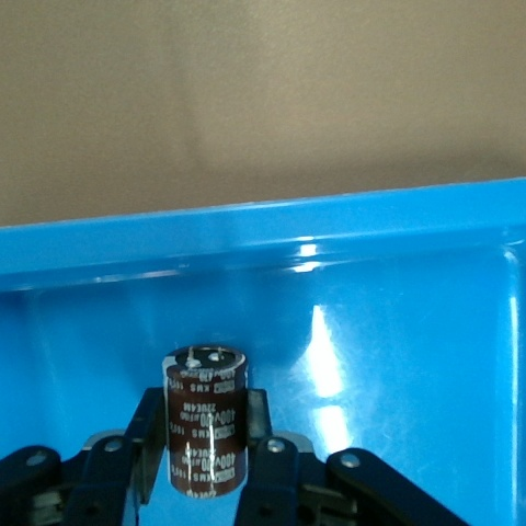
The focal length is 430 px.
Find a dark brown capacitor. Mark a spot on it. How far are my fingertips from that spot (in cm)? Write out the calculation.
Where the fingertips would meet: at (204, 428), depth ≈ 16.4 cm
Dark brown capacitor: at (204, 416), depth ≈ 13.9 cm
Ahead = object depth - fingertip depth = 13.9 - 16.4 = -2.5 cm
Right of the fingertips ≈ 0.1 cm
Down from the fingertips ≈ -1.3 cm
Total distance = √(ahead² + right² + down²) = √((-2.5)² + 0.1² + (-1.3)²) = 2.8 cm
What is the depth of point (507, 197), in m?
0.132
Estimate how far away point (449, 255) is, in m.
0.165
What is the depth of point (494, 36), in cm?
15.4
